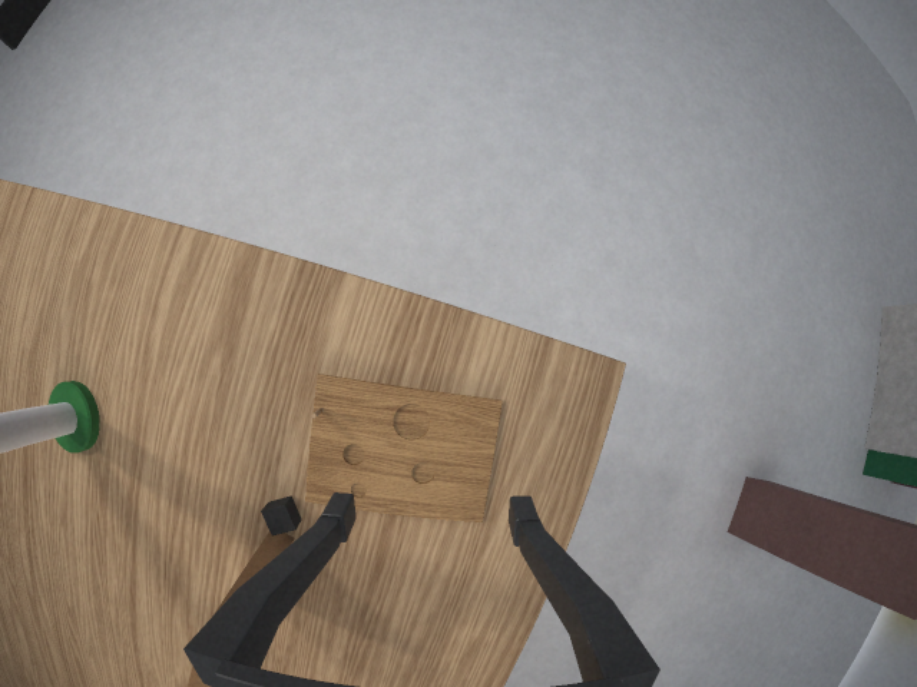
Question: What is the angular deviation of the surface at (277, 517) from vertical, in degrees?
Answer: 90

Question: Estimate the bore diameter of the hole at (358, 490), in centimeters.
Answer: 1.7

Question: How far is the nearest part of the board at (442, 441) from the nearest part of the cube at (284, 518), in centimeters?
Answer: 1.5

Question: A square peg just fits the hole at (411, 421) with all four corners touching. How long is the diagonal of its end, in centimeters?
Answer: 3.8

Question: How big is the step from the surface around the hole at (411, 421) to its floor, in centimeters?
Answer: 0.4

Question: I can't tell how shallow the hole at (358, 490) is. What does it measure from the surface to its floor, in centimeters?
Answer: 0.3

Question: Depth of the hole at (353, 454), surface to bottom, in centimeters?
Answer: 0.6

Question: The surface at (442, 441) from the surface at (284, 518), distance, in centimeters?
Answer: 18.5

